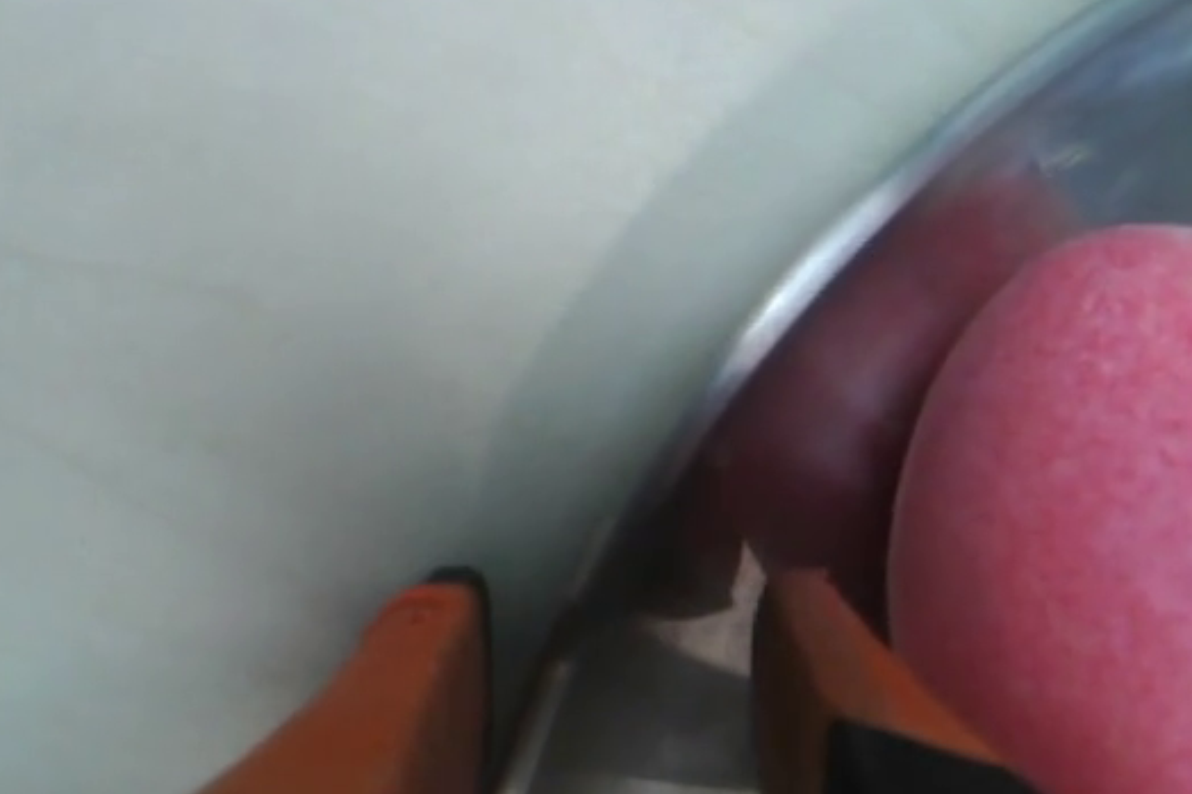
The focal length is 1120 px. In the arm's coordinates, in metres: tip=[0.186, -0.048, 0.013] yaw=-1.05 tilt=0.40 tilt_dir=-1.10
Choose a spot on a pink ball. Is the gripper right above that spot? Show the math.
Pink ball: at (1120, 540)
Where the gripper would land: (629, 643)
Gap right in the image ≈ 0.031 m
Gap up in the image ≈ 0.024 m
Image right, in the arm's axes = (cos(yaw), sin(yaw)) = (cos(-1.05), sin(-1.05)) = (0.498, -0.867)
Image up, in the arm's axes = (-sin(yaw), cos(yaw)) = (0.867, 0.498)
Move = gap right × image right + gap up × image up = 0.031 × (0.498, -0.867) + 0.024 × (0.867, 0.498) = (0.036, -0.015) m
New position = tip + move = (0.186, -0.048) + (0.036, -0.015) = (0.222, -0.063) m
Distance to move = √(0.036² + (-0.015)²) = 0.039 m
Lined up (within 0.02 m)? 0.039 ≥ 0.02, so no
